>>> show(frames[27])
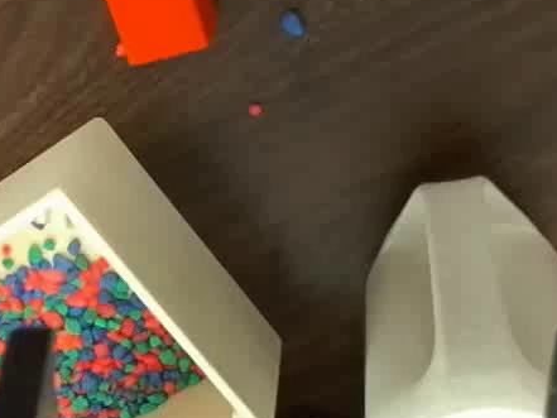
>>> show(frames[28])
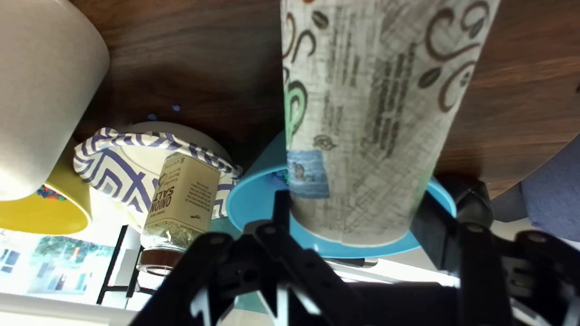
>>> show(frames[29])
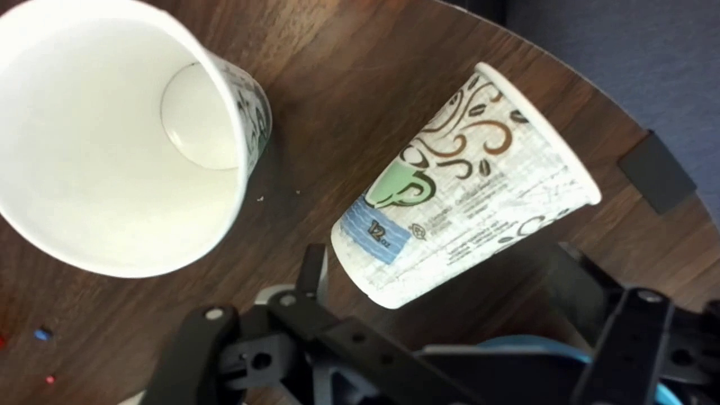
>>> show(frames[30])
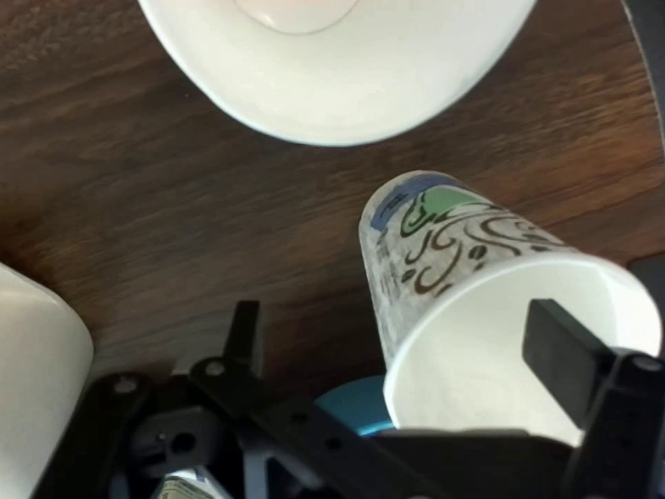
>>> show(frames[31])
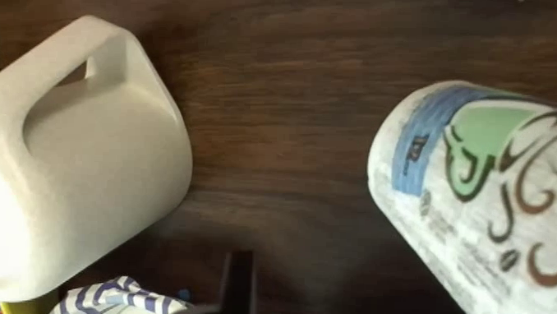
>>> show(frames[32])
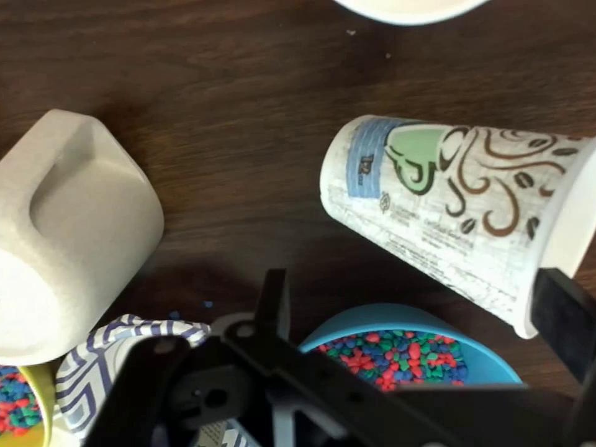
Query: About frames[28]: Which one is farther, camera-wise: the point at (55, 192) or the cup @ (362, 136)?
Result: point at (55, 192)
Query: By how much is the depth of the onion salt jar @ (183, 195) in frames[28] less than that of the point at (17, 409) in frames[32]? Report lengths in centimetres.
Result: 6.6
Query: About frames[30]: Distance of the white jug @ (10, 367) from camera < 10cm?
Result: no
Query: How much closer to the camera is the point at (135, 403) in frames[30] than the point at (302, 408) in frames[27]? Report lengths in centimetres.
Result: 33.7
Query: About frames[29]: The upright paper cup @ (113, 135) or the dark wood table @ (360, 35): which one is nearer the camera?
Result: upright paper cup
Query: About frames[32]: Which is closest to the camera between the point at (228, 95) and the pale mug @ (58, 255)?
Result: pale mug @ (58, 255)
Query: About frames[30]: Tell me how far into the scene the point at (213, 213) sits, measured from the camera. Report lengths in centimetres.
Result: 24.2
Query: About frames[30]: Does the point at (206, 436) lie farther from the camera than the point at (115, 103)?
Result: no
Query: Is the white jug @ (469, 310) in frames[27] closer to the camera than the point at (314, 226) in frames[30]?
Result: no
